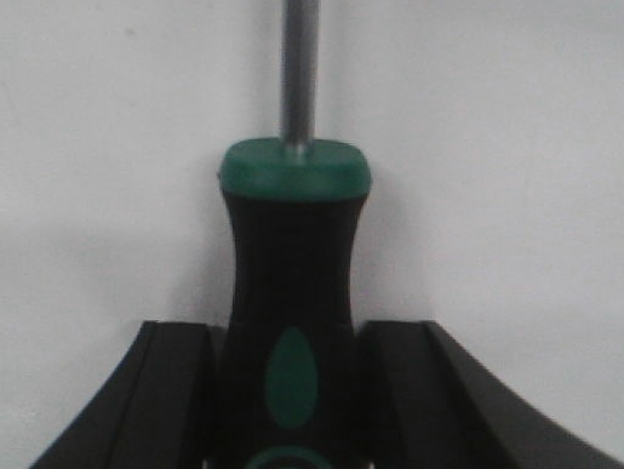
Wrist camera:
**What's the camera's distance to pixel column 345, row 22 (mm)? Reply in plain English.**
Approximately 104 mm.

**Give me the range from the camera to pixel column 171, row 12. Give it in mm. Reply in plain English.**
Depth: 103 mm.

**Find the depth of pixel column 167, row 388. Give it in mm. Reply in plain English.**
About 90 mm.

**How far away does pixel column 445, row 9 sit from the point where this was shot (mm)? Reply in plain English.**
Roughly 105 mm from the viewpoint.

